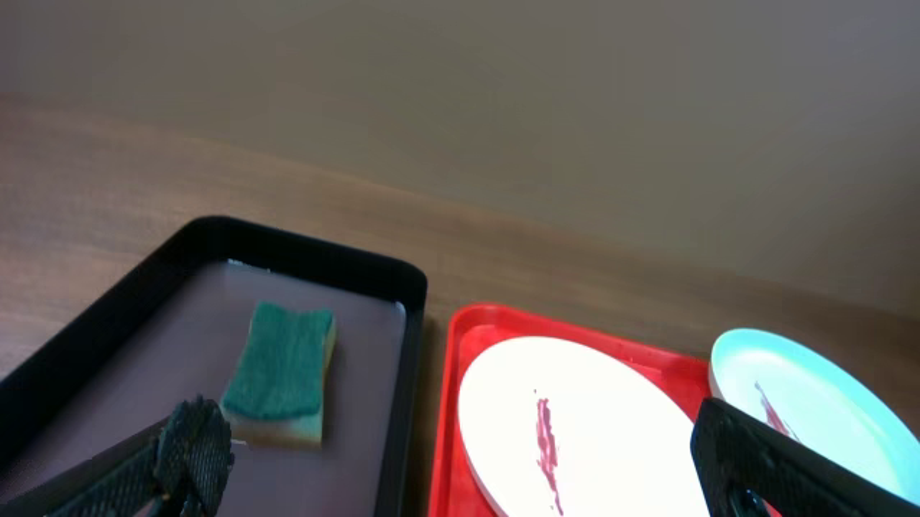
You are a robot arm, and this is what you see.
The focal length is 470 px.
How much should the hand move in the plane at right angles to the fingers to point right at the white plate seen at x=604, y=430 in centimetres? Round it. Number only. Count right and up as positive. (10, -19)
gripper pushed 40 centimetres where it points... still short of the white plate seen at x=604, y=430? Yes or no? No.
What distance is the sponge seen at x=282, y=375 from the robot's fingertips in centimetres? Round it. Number only. 20
What advance is still needed to bring the fingertips level with the red tray seen at x=447, y=417 in centimetres? Round it. Number only. 15
How far sideways must you move the gripper to be aligned with the red tray seen at x=447, y=417 in centimetres? Round it. Number only. Use signs: + is right. -1
